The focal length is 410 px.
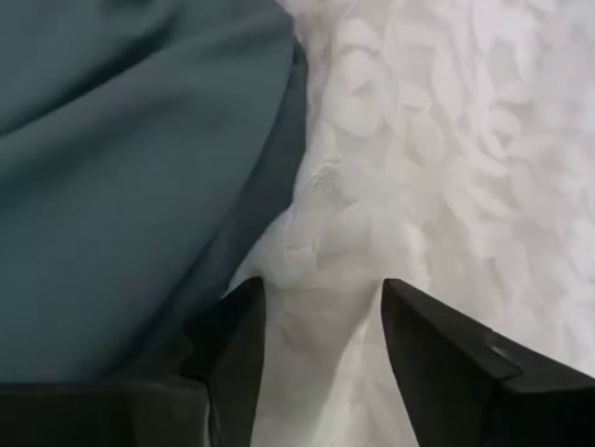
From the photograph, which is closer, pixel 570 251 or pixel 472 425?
pixel 472 425

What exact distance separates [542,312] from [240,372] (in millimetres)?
135

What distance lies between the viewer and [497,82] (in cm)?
16.6

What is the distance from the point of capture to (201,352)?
66 millimetres

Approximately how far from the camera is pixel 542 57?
0.176 m

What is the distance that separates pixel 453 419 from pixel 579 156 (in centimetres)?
15.1

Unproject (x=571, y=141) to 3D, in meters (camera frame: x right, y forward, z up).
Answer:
(0.114, 0.174, 0.034)

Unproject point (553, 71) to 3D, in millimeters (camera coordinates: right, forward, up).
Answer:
(108, 177, 64)

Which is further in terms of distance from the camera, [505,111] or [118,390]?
[505,111]

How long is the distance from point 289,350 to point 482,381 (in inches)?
2.42

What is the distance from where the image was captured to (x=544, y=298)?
0.162 metres

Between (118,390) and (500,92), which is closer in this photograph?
(118,390)

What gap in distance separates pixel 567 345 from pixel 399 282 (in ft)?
0.341

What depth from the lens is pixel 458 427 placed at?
6.8 cm

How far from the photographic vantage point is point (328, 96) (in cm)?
12.6

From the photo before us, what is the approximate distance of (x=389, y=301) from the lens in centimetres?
9.8

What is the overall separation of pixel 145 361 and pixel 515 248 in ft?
0.477

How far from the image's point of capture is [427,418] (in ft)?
0.261

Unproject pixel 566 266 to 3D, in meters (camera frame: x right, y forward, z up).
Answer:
(0.107, 0.166, -0.017)

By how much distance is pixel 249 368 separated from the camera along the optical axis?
0.083m

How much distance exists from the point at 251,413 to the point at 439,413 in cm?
3.8

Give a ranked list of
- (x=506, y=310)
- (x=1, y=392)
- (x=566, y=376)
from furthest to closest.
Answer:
(x=506, y=310), (x=566, y=376), (x=1, y=392)

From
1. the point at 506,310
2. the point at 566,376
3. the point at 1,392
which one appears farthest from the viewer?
the point at 506,310
